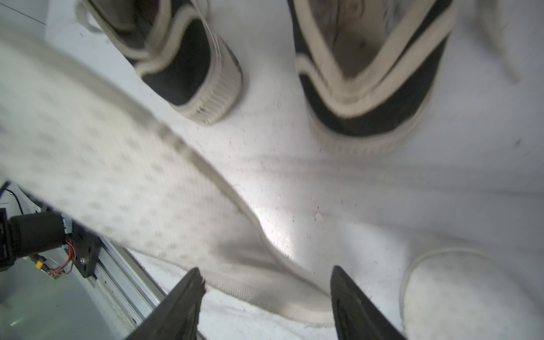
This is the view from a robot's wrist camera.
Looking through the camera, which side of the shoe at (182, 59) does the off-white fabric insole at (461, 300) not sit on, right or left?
left
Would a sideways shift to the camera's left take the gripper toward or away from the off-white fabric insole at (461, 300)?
away from
